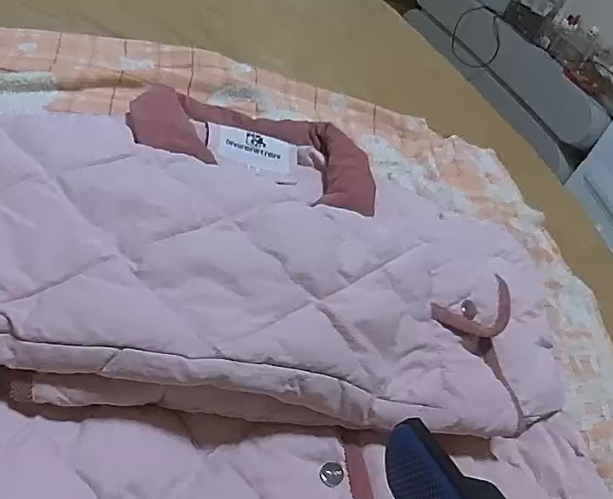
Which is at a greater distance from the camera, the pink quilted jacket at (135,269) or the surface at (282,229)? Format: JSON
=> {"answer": "surface at (282,229)"}
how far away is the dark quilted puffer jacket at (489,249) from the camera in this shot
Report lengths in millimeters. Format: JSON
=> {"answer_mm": null}
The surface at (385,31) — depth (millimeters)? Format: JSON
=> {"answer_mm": 1168}
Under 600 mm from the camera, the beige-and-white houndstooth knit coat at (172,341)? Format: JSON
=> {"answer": null}
